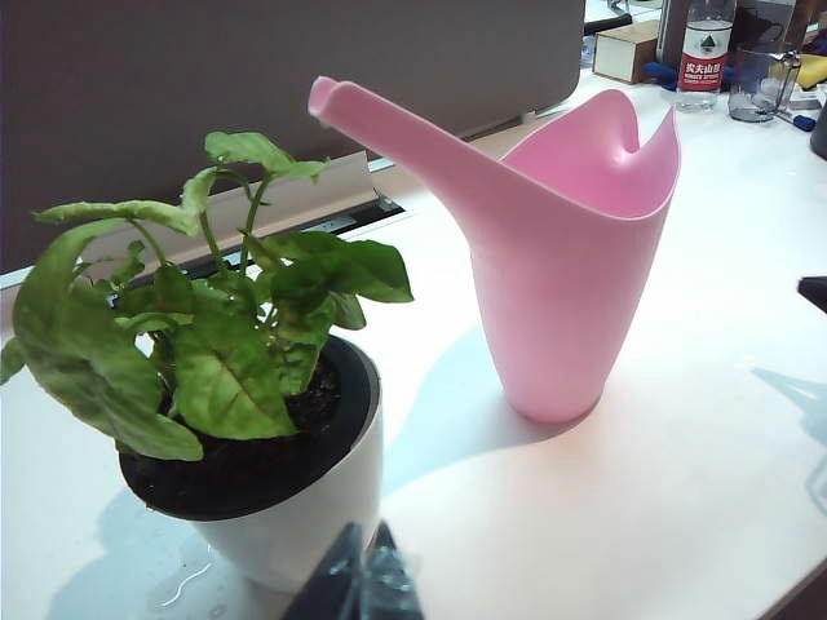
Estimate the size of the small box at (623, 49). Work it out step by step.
Real span ≈ 11.2 cm
Edges: (596, 47), (654, 52)
Span in pixels = sqrt((654 - 596)^2 + (52 - 47)^2) = 58 px
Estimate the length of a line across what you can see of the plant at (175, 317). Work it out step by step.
Real span ≈ 12.9 cm
Edges: (37, 381), (344, 240)
Span in pixels = sqrt((344 - 37)^2 + (381 - 240)^2) = 338 px
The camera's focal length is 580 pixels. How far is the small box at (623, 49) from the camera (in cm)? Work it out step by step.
Depth = focal length * real span / span in pixels = 580 * 11.2 / 58 = 112.0 cm
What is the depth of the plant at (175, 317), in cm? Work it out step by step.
Depth = focal length * real span / span in pixels = 580 * 12.9 / 338 = 22.1 cm
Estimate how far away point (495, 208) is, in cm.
28.9
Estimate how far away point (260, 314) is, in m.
0.256
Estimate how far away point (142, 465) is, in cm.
29.3
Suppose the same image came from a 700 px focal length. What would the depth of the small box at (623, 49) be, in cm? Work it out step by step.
Depth = focal length * real span / span in pixels = 700 * 11.2 / 58 = 135.2 cm
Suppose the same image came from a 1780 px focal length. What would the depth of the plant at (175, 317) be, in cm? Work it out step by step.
Depth = focal length * real span / span in pixels = 1780 * 12.9 / 338 = 67.9 cm
